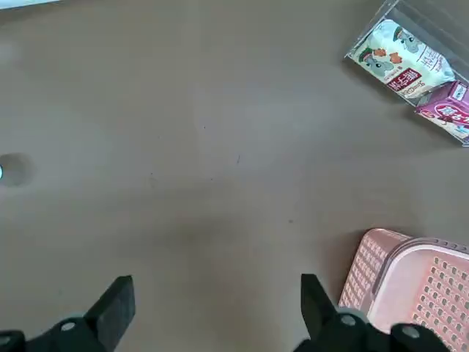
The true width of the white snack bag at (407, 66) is 0.096 metres.
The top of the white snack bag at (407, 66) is 0.120 metres above the work surface.
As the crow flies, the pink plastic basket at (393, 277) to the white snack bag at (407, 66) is 0.440 metres.
